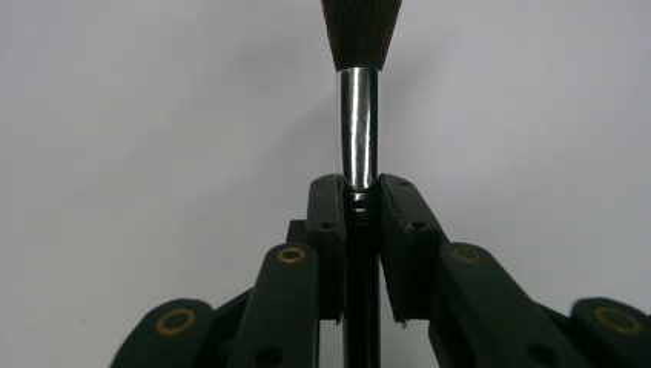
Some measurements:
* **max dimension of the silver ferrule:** 3.2 cm
